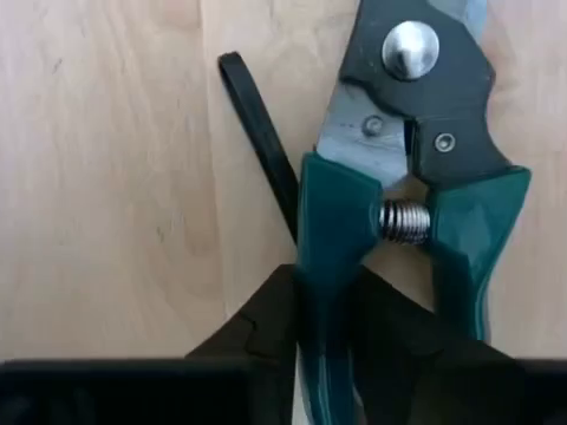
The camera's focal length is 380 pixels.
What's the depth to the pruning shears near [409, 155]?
93mm
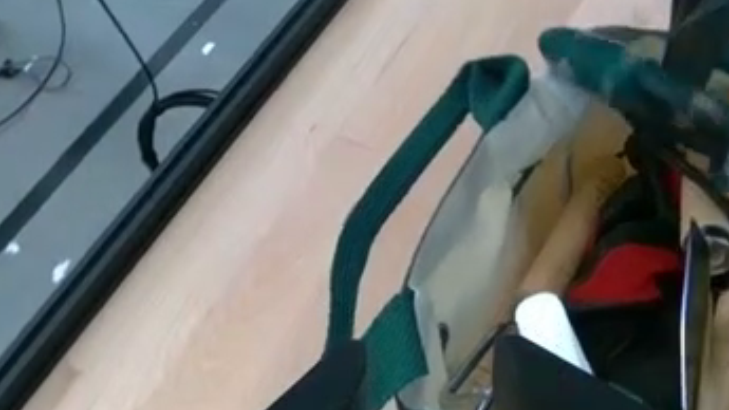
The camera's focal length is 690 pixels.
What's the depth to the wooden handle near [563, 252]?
230mm
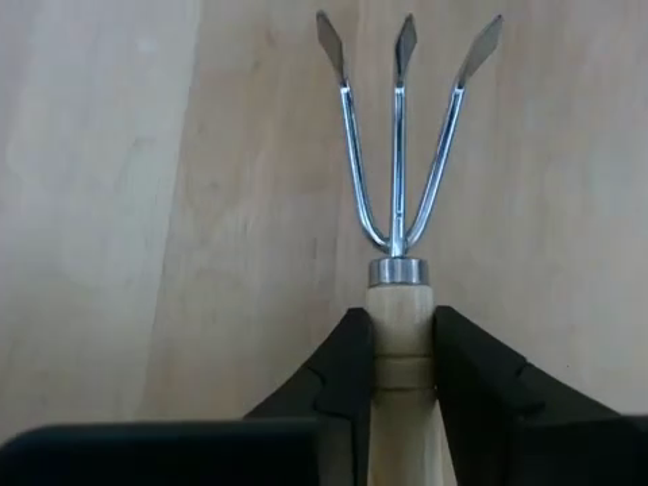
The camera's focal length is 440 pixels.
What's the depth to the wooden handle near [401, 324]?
95mm
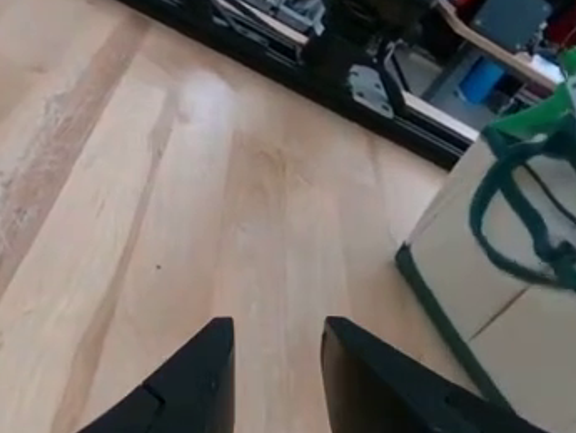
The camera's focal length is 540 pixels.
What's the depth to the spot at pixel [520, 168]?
326mm
